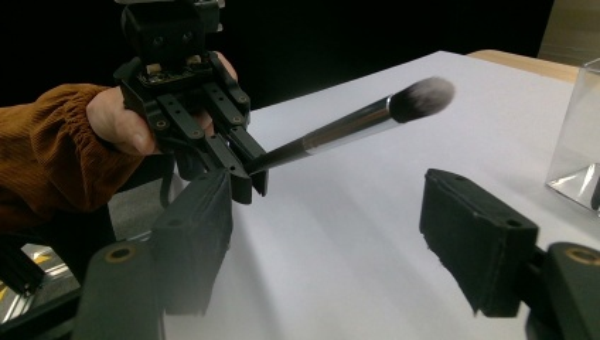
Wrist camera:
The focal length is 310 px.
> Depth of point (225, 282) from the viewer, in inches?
9.4 inches
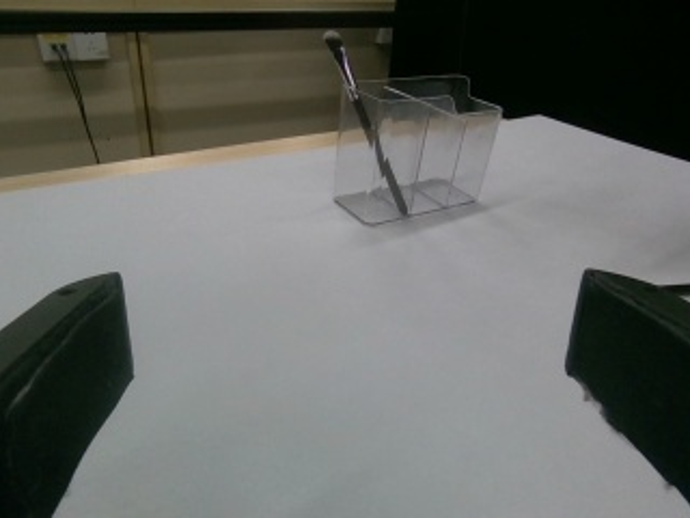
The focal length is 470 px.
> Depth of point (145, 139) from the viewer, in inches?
56.4 inches
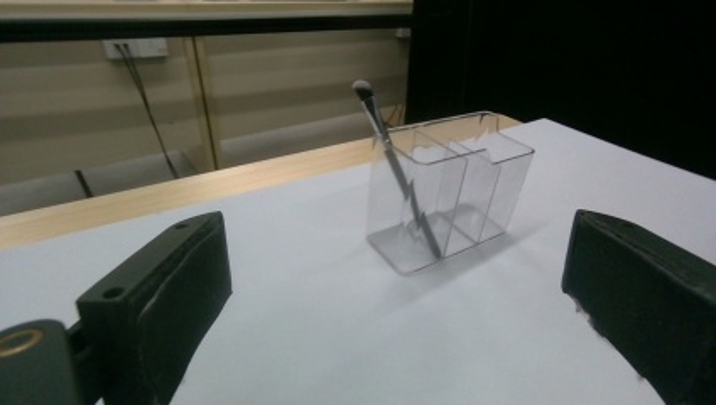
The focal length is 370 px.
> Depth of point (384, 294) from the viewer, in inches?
10.8 inches
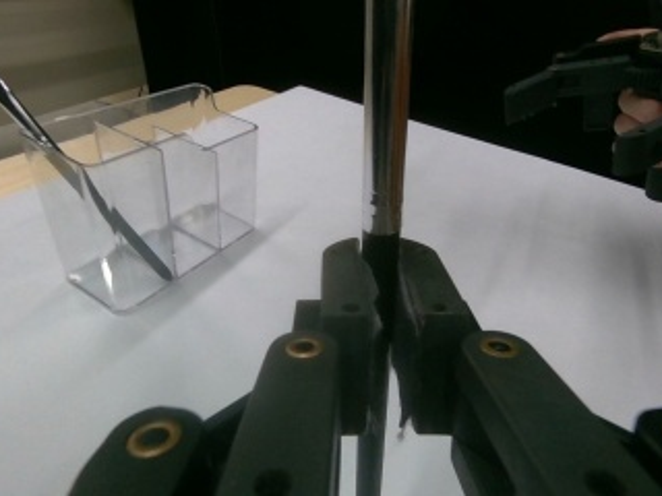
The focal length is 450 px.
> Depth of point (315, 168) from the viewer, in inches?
17.8 inches
